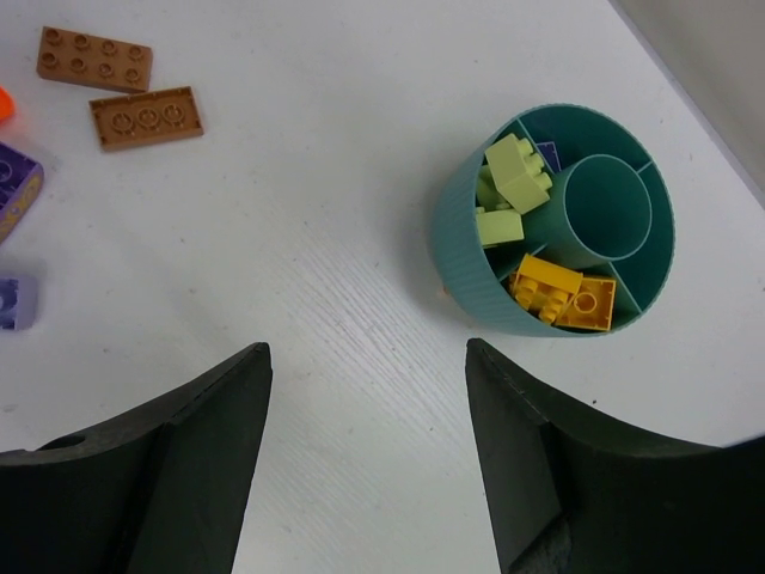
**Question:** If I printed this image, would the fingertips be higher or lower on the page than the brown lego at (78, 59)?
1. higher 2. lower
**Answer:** 2. lower

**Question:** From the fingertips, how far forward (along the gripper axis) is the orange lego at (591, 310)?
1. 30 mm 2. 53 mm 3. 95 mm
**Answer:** 3. 95 mm

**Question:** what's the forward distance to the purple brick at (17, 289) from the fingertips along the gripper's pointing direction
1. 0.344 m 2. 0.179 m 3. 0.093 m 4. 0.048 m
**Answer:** 3. 0.093 m

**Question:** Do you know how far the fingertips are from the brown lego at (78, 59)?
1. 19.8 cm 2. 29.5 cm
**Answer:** 2. 29.5 cm

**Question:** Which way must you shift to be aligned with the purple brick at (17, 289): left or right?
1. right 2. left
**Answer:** 2. left

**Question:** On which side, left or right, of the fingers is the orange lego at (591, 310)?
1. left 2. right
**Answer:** 2. right

